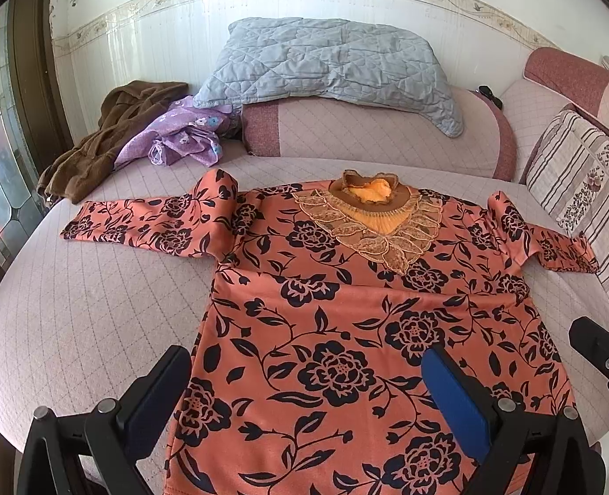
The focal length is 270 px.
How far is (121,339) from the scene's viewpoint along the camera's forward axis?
272 mm

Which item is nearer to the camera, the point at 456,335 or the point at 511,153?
the point at 456,335

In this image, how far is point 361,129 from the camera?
0.63 m

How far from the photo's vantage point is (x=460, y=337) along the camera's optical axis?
27.3 cm

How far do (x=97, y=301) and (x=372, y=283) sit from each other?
39.7 cm

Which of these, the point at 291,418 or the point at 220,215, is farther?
the point at 220,215

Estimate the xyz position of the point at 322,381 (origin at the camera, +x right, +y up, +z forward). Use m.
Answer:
(0.018, -0.129, 0.239)

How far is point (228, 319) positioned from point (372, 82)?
56.4 centimetres

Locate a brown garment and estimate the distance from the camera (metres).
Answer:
[100, 139], 0.545 metres

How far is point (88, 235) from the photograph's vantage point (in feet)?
1.32

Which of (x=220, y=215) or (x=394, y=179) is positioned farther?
(x=394, y=179)

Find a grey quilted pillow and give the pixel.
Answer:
(328, 64)

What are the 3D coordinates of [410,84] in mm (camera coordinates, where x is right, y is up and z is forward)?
(244, 388, 518)

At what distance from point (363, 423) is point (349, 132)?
627mm

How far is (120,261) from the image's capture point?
0.37 m

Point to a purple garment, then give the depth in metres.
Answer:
[179,134], 0.550 metres

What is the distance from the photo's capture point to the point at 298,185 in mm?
501

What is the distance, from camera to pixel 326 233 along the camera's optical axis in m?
0.41

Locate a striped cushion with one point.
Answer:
(592, 196)

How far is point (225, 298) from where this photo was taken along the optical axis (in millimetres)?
311

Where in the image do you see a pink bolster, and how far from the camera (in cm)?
[372, 130], 62.9 cm

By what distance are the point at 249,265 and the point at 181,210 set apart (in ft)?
0.66
